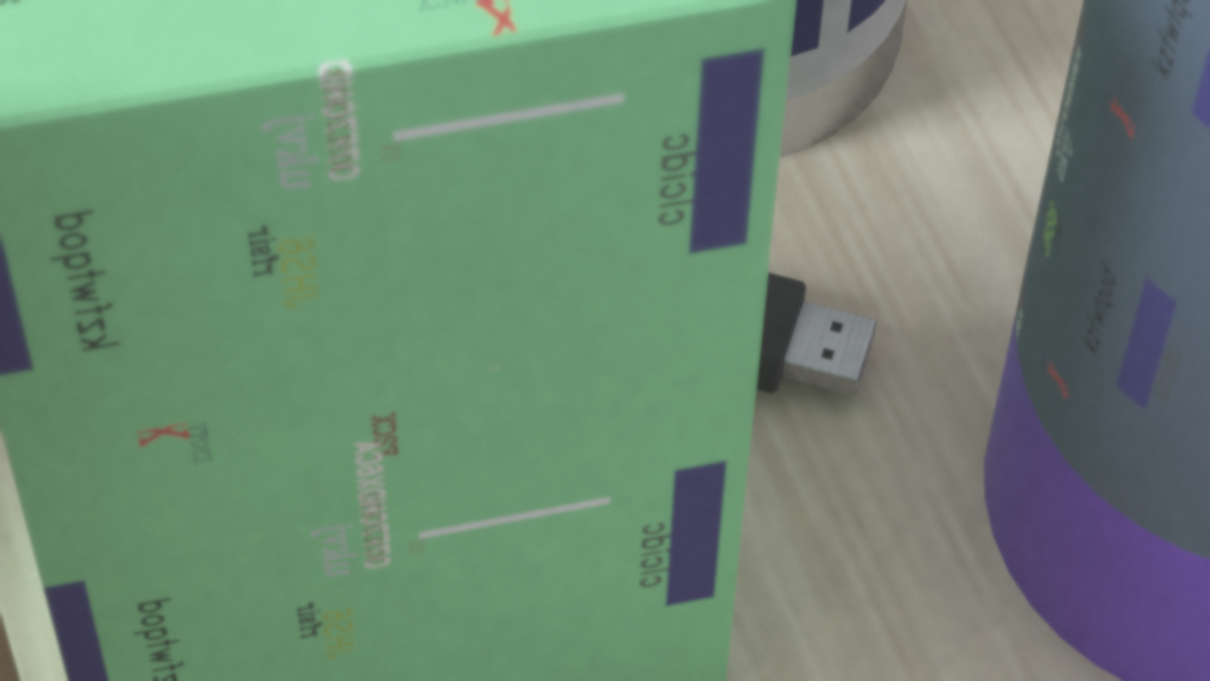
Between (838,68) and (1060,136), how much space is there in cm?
9.8

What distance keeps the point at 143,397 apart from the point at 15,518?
11.9 cm

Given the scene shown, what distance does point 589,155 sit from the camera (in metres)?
0.339

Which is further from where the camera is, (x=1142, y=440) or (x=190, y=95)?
(x=1142, y=440)

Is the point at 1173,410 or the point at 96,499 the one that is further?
the point at 1173,410

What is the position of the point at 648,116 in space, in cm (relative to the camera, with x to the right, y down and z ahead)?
(0.5, -2.4, 33.6)

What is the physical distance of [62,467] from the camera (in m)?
0.366

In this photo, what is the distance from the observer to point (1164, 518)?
42.0 centimetres

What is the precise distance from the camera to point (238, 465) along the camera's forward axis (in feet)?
1.226

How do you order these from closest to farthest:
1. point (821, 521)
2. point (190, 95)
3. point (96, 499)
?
point (190, 95) → point (96, 499) → point (821, 521)

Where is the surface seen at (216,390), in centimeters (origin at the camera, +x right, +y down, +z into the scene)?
(-4.5, 0.6, 36.0)

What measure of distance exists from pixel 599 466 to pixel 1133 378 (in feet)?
0.232

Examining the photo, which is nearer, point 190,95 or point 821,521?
point 190,95

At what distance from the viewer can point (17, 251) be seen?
13.00 inches

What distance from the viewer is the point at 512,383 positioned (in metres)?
0.372

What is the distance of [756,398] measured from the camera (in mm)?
484

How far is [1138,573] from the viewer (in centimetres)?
43.4

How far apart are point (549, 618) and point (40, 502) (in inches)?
3.17

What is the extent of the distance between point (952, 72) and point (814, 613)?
107 millimetres

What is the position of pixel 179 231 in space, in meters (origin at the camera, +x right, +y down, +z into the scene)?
(-0.045, -0.012, 0.334)

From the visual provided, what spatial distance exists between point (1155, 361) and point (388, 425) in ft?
0.325

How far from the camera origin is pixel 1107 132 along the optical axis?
38.2 cm

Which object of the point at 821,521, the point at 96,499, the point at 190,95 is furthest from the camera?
the point at 821,521
